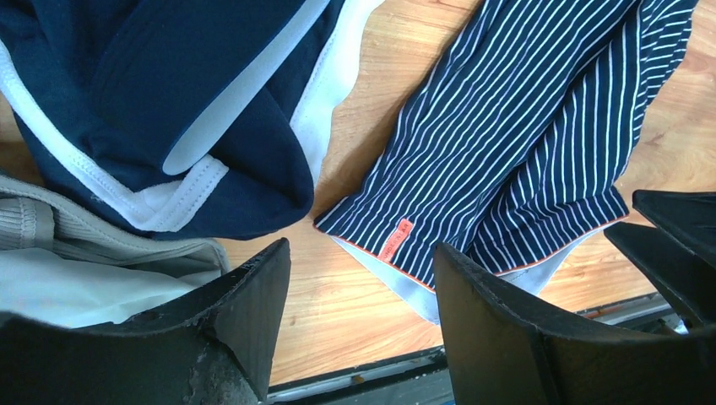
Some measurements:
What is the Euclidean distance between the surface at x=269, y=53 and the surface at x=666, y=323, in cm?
67.6 cm
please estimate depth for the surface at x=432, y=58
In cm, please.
18.5 cm
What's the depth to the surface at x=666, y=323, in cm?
53.3 cm
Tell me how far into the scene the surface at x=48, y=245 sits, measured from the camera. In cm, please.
12.4 cm
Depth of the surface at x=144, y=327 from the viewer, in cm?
6.5 cm
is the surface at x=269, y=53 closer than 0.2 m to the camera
yes
